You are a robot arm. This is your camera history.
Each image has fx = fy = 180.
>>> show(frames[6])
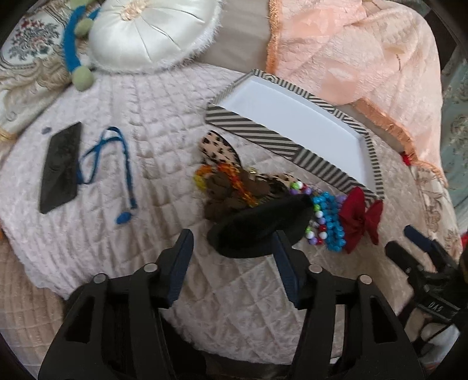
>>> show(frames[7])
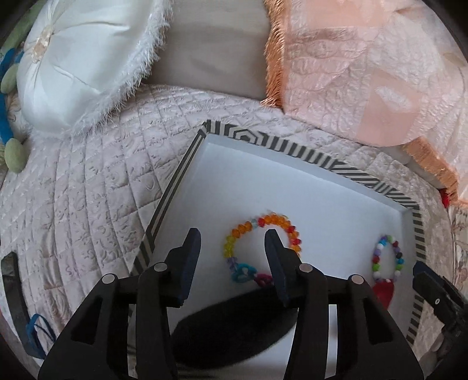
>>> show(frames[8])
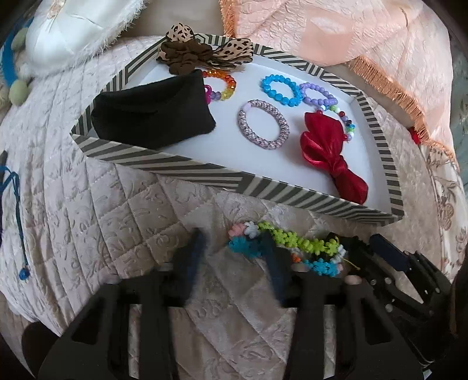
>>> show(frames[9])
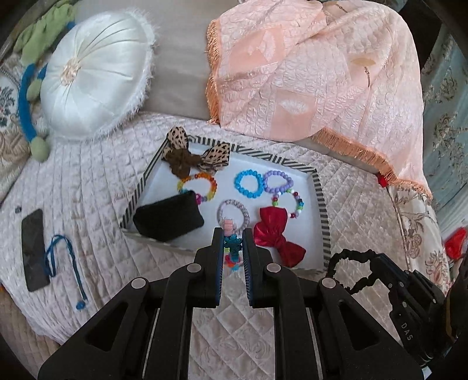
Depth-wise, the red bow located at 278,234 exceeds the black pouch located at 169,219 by 4 cm.
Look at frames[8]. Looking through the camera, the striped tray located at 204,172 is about 12 cm away.
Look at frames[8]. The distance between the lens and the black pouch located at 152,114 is 12 cm.
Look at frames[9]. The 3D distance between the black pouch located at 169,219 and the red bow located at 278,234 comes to 17 cm.
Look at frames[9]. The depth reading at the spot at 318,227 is 31 cm.
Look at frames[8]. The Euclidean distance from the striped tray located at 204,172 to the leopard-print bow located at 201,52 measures 16 cm.
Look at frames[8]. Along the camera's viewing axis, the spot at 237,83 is 20 cm out.
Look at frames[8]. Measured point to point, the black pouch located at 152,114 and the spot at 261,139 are 10 cm apart.
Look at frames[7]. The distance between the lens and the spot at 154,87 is 28 cm.
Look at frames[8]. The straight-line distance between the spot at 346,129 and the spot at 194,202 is 22 cm.
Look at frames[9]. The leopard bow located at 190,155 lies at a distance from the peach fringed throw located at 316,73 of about 36 cm.
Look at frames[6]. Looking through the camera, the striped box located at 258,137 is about 25 cm away.
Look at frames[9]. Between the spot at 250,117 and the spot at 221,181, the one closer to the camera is the spot at 221,181.
